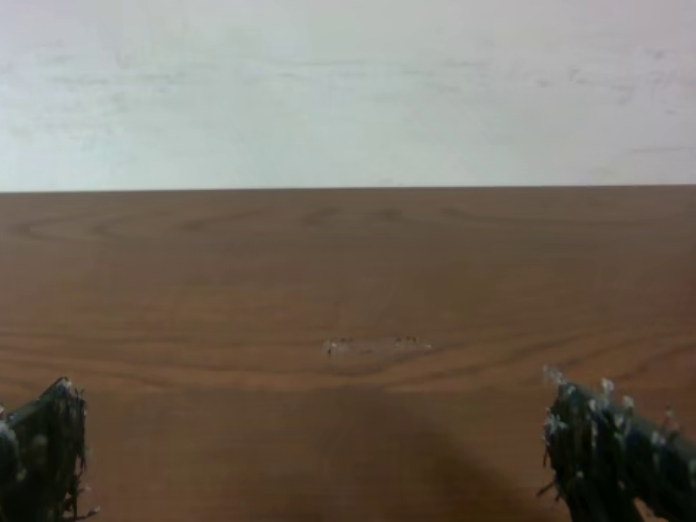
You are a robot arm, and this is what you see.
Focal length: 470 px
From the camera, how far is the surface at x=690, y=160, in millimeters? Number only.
643

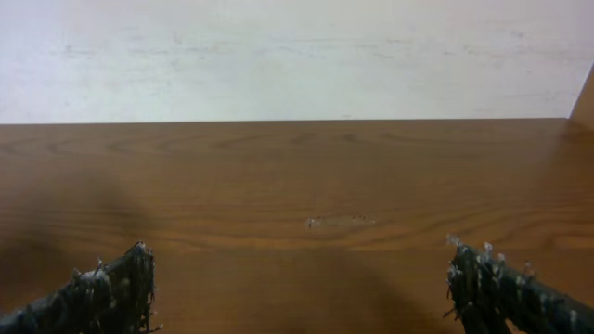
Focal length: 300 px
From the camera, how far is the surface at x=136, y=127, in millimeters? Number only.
602

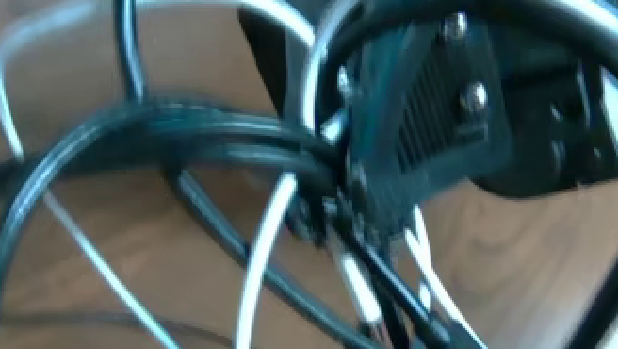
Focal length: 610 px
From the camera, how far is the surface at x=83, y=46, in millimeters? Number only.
547

